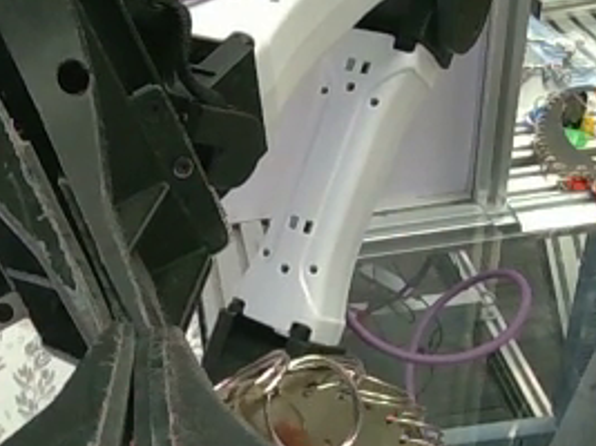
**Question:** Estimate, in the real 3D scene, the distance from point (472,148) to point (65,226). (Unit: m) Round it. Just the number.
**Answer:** 0.74

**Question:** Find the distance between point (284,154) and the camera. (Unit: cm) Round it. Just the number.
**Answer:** 85

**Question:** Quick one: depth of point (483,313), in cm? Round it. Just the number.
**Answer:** 79

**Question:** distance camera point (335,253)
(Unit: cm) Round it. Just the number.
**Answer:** 55

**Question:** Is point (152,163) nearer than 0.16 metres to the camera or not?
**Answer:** no

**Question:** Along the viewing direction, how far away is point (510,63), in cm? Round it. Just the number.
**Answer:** 83

